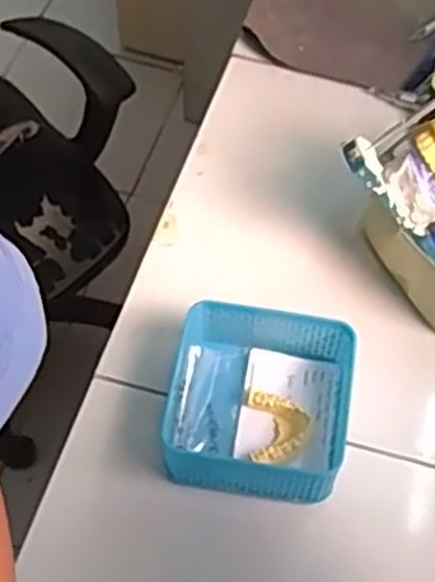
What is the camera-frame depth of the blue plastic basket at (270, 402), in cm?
61.9
